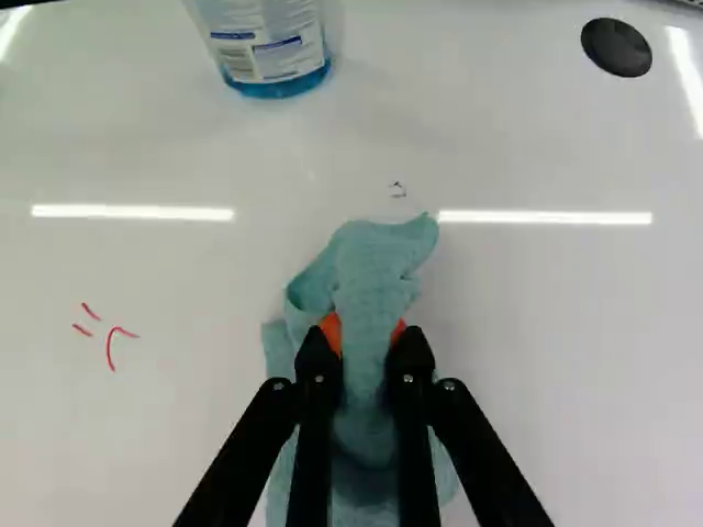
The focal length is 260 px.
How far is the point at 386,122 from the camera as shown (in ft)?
0.887

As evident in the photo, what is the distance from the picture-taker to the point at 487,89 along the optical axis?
11.02 inches

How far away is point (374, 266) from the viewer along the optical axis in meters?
0.146

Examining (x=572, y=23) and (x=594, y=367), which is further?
(x=572, y=23)

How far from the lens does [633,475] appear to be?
214 millimetres

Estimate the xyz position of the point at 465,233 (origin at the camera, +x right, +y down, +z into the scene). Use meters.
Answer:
(0.100, -0.038, 0.250)

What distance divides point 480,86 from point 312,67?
0.178 metres

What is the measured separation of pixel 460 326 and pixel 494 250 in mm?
80

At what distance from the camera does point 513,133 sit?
0.271 meters

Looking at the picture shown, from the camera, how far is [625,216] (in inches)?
10.08

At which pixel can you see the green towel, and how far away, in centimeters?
[368,269], 14.4 centimeters

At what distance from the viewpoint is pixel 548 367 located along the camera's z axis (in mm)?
230

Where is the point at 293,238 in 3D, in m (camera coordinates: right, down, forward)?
(-0.062, -0.032, 0.244)

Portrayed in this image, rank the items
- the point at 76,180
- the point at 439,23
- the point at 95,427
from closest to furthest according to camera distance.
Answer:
the point at 95,427 → the point at 76,180 → the point at 439,23

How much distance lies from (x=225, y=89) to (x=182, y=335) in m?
0.250

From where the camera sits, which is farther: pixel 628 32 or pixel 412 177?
pixel 628 32

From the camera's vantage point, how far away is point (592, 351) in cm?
23.3

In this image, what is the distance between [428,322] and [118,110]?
14.75 inches
